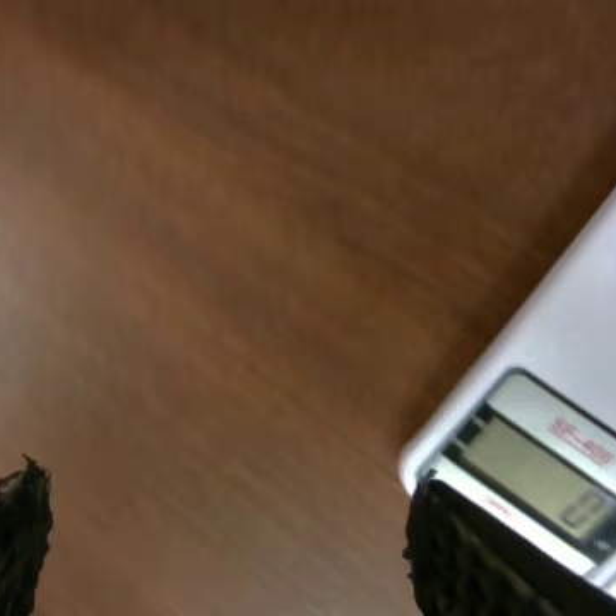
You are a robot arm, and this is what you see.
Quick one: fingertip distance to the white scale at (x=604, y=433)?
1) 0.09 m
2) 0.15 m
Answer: 2
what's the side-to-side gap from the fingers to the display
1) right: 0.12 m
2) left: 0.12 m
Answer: 1
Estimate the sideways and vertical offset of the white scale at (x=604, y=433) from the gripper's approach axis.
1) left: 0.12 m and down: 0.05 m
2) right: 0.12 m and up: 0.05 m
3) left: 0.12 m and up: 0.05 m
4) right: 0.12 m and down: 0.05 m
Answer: 4
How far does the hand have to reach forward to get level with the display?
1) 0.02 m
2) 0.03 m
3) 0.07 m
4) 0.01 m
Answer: 3
